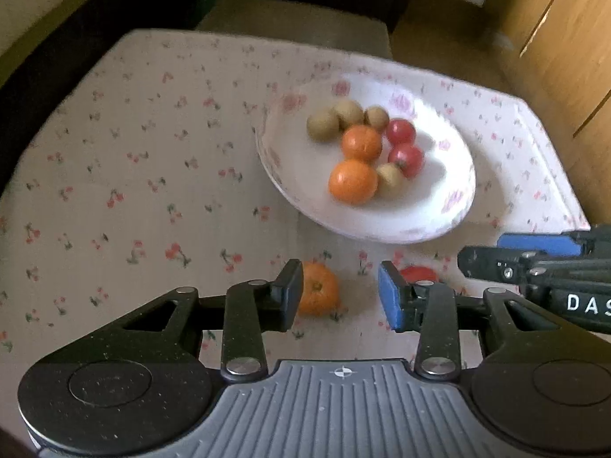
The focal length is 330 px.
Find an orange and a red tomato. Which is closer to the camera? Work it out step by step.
Orange: at (352, 179), depth ≈ 23.0 cm
Red tomato: at (406, 157), depth ≈ 26.0 cm
Comparison: 23.0 < 26.0
Closer to the camera: orange
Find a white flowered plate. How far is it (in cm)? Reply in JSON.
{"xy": [438, 199], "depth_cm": 26.7}
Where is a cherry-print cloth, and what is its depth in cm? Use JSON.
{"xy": [143, 191], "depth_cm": 21.2}
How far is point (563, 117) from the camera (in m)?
0.796
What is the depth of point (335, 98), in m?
0.305
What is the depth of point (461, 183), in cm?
26.6
